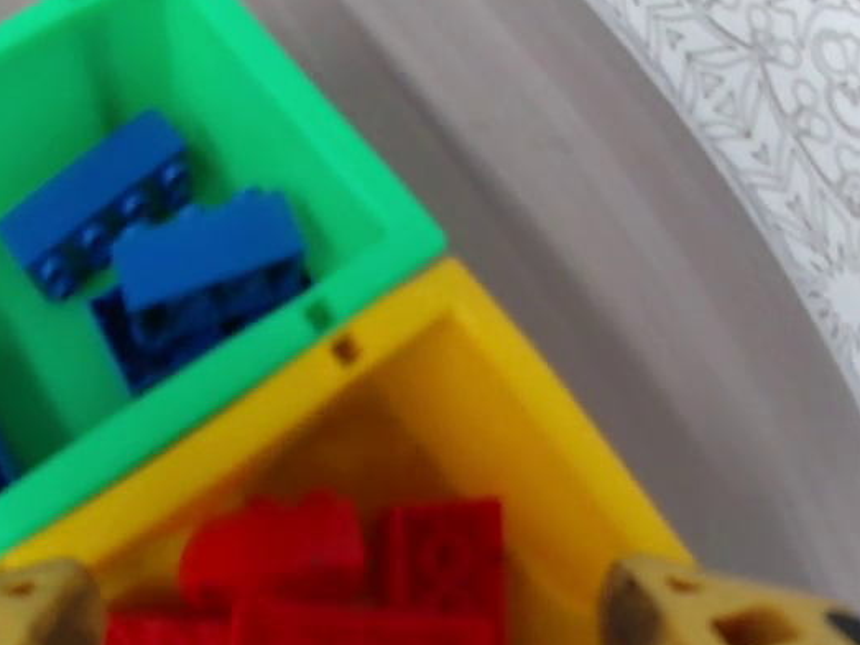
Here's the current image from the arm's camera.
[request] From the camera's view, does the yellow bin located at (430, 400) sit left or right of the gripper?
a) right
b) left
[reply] a) right
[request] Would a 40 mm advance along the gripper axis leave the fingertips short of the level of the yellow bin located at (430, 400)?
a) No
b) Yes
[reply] b) Yes
